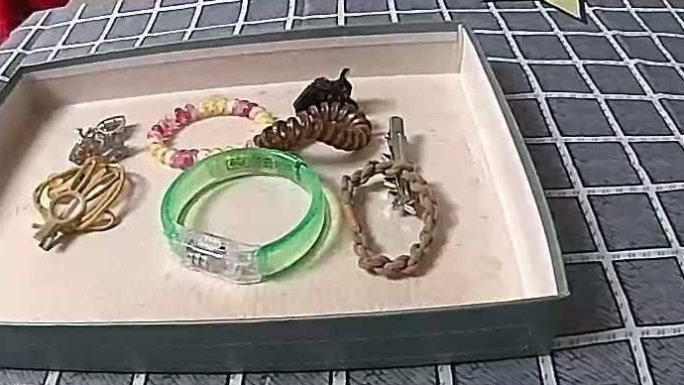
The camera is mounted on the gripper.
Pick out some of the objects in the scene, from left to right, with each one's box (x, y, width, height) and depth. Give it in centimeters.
- tan cord bracelet: [33, 160, 95, 90], 29.0 cm
- pink beaded bracelet: [148, 95, 130, 75], 32.8 cm
- green plastic bracelet: [161, 148, 169, 136], 25.1 cm
- brown braided bracelet: [253, 102, 120, 51], 30.7 cm
- brown braided bracelet: [341, 160, 97, 119], 25.0 cm

